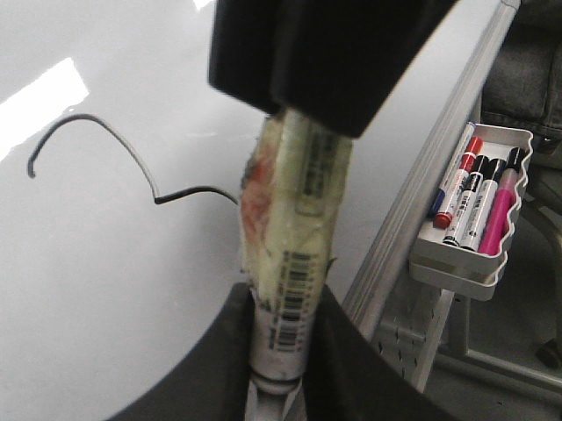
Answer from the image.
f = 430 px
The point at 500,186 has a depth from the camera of 467 mm.
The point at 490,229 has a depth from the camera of 414 mm.
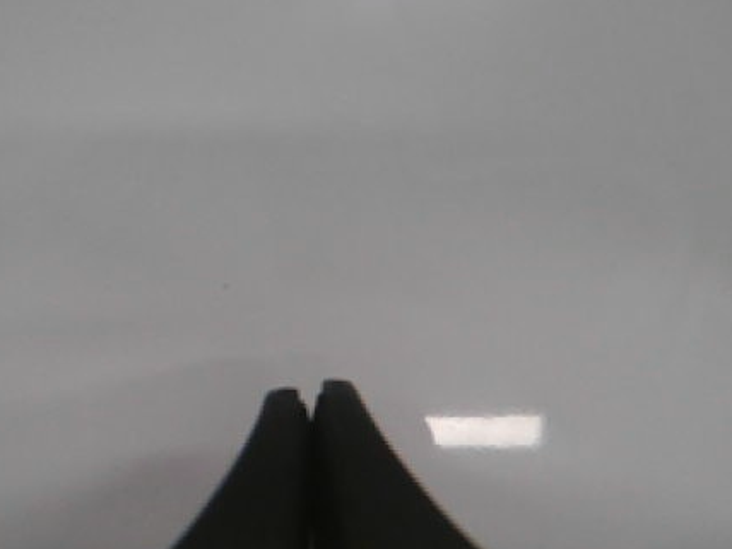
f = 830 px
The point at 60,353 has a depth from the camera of 162 mm.
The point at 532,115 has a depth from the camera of 164 mm.
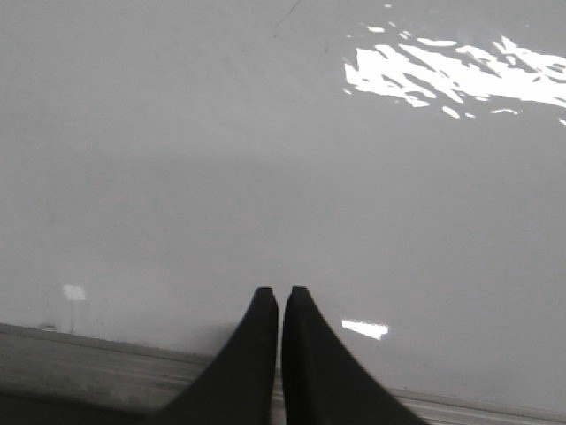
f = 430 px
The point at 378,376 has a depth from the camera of 142 mm.
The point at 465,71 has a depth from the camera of 155 mm.
